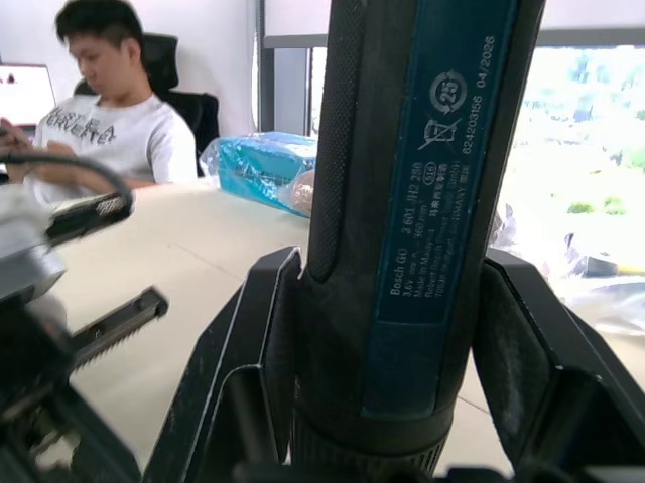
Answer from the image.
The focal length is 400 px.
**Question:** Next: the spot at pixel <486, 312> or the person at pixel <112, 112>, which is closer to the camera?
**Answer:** the spot at pixel <486, 312>

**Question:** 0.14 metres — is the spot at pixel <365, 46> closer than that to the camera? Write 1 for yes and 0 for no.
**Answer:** 1

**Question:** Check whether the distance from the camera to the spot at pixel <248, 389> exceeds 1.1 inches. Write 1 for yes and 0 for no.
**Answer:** 1

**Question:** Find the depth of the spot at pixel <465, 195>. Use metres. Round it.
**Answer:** 0.07 metres

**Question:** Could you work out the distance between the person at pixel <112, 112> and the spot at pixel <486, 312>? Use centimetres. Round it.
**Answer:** 113 centimetres

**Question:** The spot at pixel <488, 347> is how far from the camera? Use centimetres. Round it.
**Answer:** 7 centimetres

